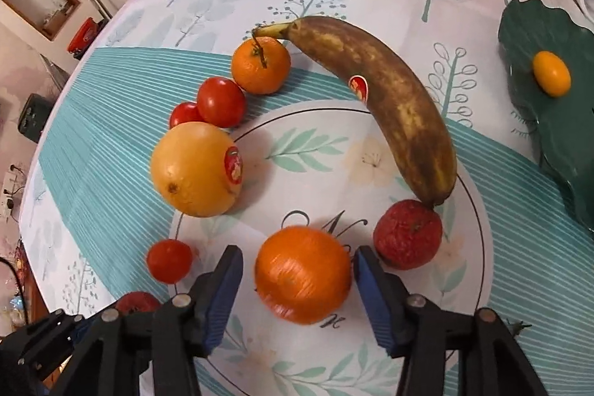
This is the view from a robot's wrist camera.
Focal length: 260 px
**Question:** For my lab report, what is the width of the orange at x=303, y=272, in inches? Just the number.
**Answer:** 1.7

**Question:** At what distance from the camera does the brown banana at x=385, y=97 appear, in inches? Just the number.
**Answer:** 4.4

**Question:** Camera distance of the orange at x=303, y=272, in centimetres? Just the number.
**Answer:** 9.8

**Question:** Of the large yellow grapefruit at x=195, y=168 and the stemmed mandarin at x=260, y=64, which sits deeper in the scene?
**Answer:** stemmed mandarin

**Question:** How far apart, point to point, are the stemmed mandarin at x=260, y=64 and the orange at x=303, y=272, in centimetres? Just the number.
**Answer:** 12.0

